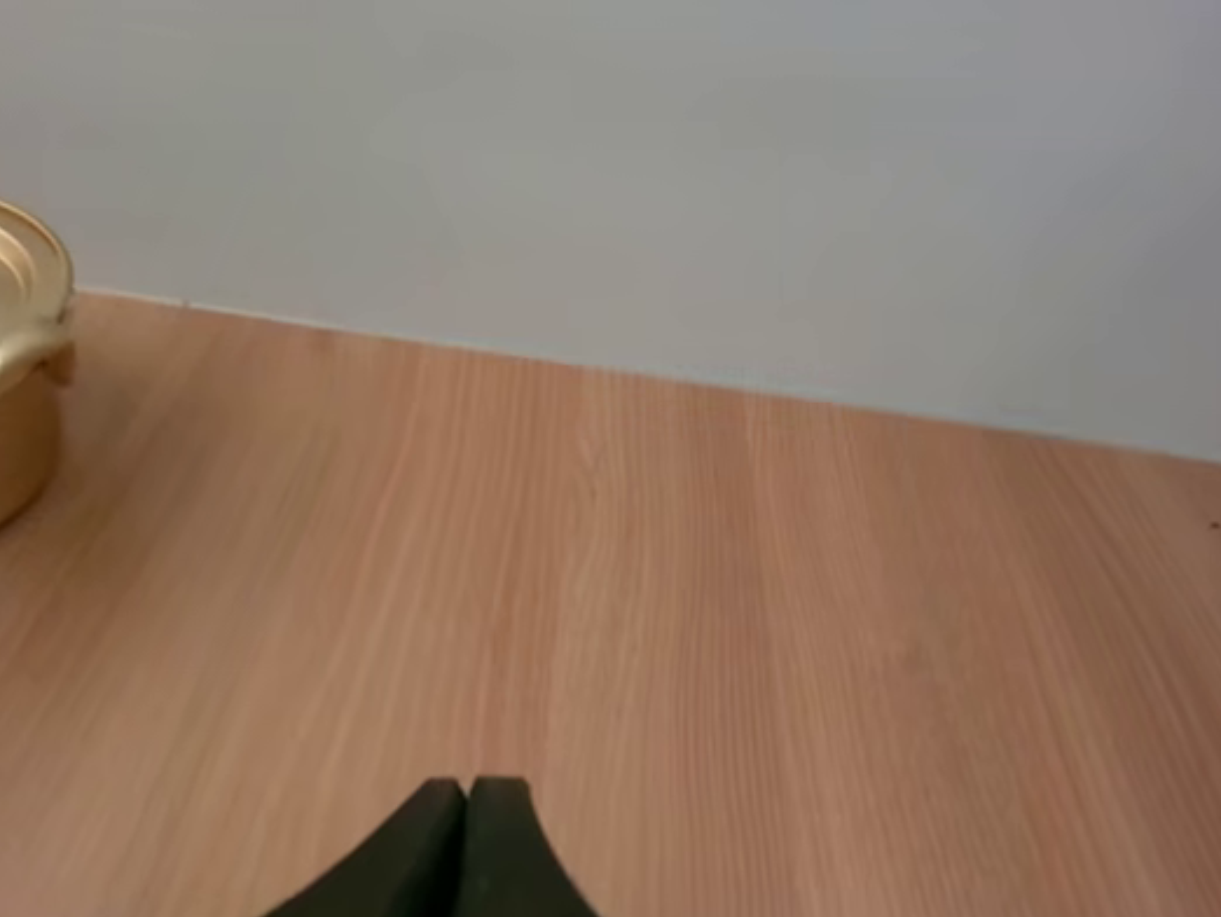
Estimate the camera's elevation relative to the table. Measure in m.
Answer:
0.264
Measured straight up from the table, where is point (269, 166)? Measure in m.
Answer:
0.077
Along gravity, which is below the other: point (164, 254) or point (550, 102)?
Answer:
point (164, 254)
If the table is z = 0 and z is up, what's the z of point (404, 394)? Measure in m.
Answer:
0.000
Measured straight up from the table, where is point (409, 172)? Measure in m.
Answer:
0.084
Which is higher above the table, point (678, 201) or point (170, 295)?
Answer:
point (678, 201)
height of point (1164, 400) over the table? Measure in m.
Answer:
0.030
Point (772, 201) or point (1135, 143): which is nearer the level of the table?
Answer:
point (772, 201)
